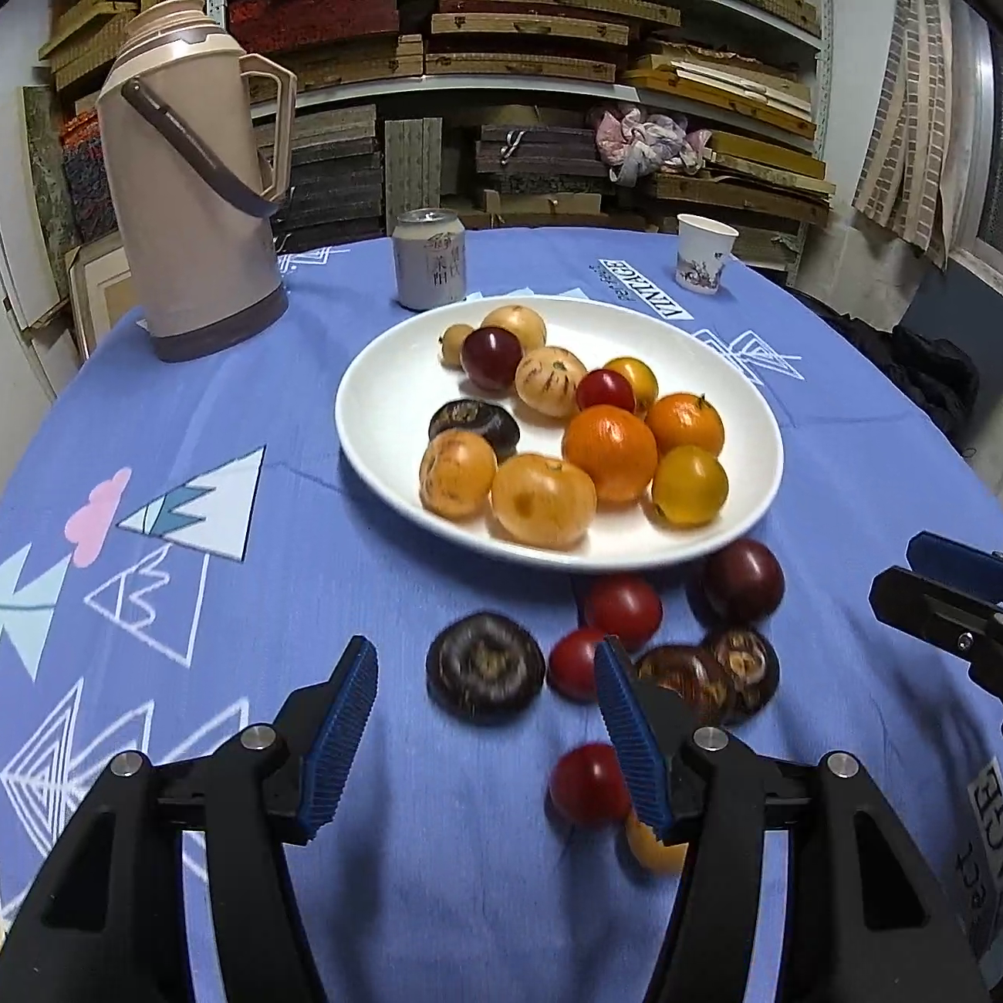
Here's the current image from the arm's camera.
Query: Which side of the thermos at [192, 194], left or right from the camera's view, is farther from the can at [429, 259] for a hand to reach in? Format: JSON
Result: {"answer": "left"}
Query: Name the side of the thermos at [192, 194] where the can at [429, 259] isn't, left or right. Format: JSON
Result: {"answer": "left"}
Query: If y increases upward from the bottom of the image, is the y of the can at [429, 259] minus the y of the dark mangosteen at [485, 677] negative or positive? Format: JSON
Result: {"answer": "positive"}
Query: If a level laser beam moves upward across the image from its bottom, which of the dark mangosteen at [485, 677] or the thermos at [192, 194] does it cross first? Format: JSON
Result: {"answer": "the dark mangosteen"}
